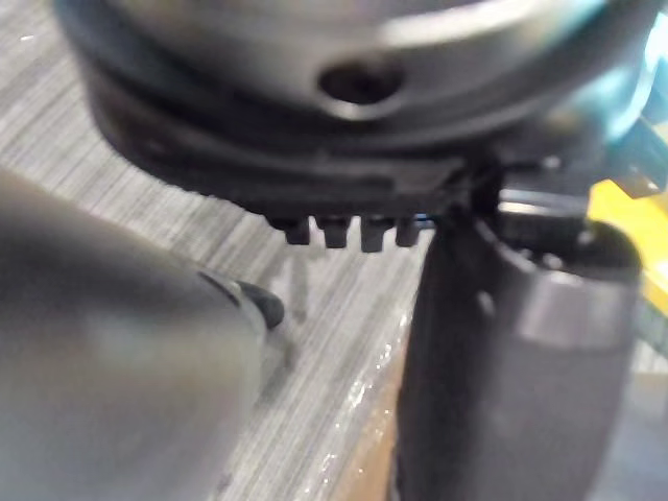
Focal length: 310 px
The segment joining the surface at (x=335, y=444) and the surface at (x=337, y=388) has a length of 3.8 inches.
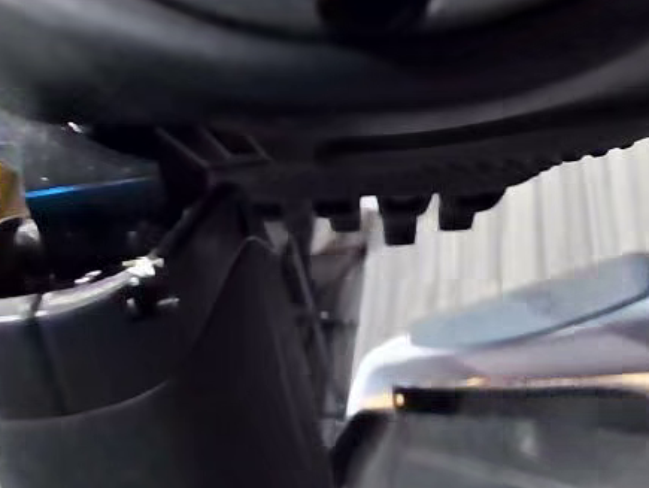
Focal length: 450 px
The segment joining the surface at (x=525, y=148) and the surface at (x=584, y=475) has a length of 6.3 inches.
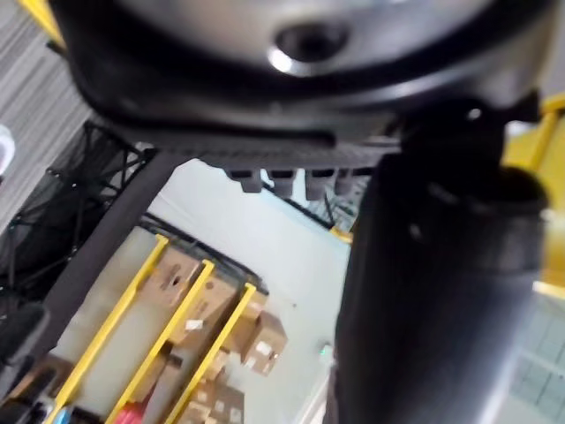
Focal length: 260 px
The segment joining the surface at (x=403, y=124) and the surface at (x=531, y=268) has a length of 1.3 inches.
